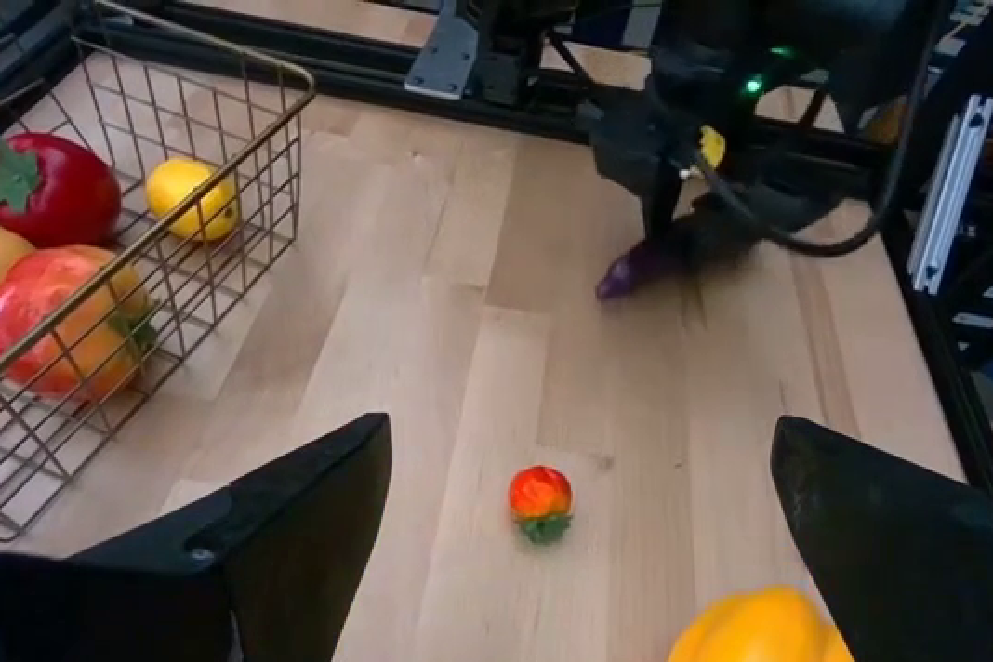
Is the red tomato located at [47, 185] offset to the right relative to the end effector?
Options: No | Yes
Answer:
No
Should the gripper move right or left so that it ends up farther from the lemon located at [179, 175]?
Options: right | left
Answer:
right
